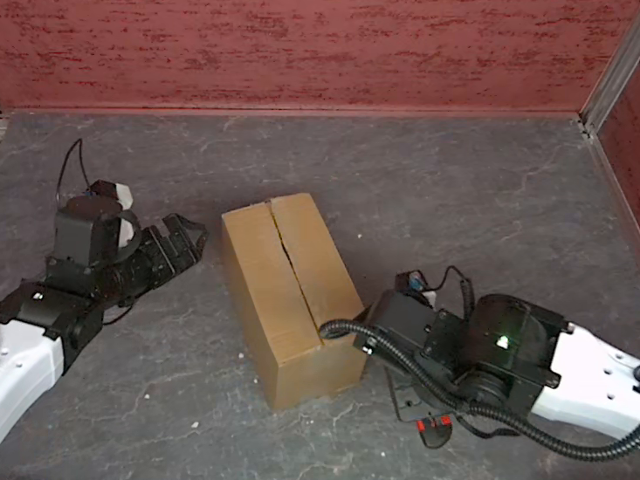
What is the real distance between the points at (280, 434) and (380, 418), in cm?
13.9
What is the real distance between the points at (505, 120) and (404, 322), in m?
0.799
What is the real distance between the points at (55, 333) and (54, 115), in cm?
75.0
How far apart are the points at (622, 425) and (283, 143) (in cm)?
81.2
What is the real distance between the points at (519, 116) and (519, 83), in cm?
7.2
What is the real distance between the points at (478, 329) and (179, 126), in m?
0.818
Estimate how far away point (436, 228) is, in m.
1.080
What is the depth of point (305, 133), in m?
1.209
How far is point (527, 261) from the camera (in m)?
1.036
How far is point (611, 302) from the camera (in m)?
0.985
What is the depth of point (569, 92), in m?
1.233
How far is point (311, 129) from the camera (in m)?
1.216
